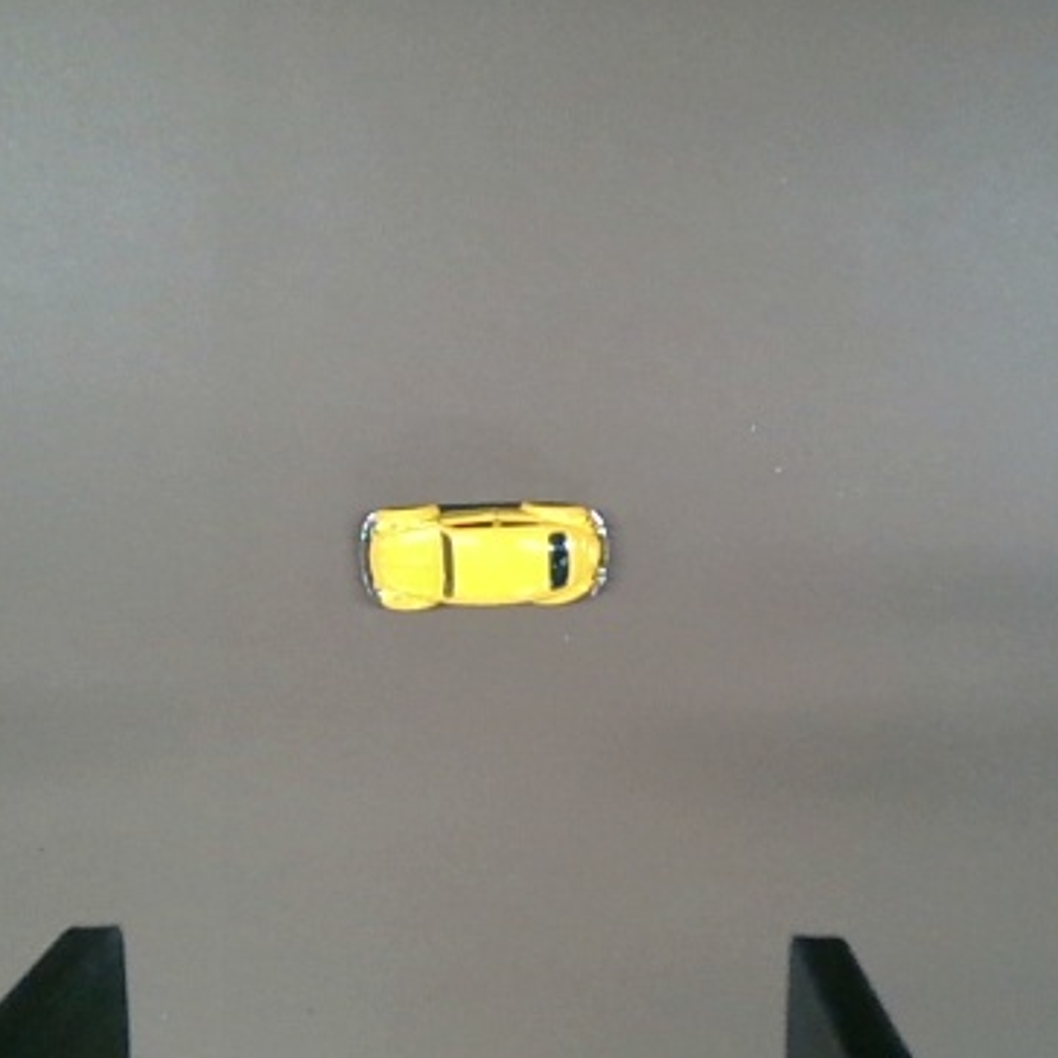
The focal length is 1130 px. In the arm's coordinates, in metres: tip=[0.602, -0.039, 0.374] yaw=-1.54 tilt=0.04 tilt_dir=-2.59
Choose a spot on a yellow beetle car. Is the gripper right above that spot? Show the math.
Yellow beetle car: pixel (496, 552)
Where the gripper would land: (493, 570)
Gap right in the picture: about 0.002 m
Gap up in the picture: about 0.008 m
Picture right, in the arm's axes = (cos(yaw), sin(yaw)) = (cos(-1.54), sin(-1.54)) = (0.031, -1.000)
Picture up, in the arm's axes = (-sin(yaw), cos(yaw)) = (1.000, 0.031)
Move = gap right * picture right + gap up * picture up = 0.002 * (0.031, -1.000) + 0.008 * (1.000, 0.031) = (0.008, -0.002) m
Target = tip + move = (0.602, -0.039) + (0.008, -0.002) = (0.610, -0.041) m
Length of the move = sqrt(0.008^2 + (-0.002)^2) = 0.008 m
Lined up (within 0.02 m)? 0.008 < 0.02, so yes
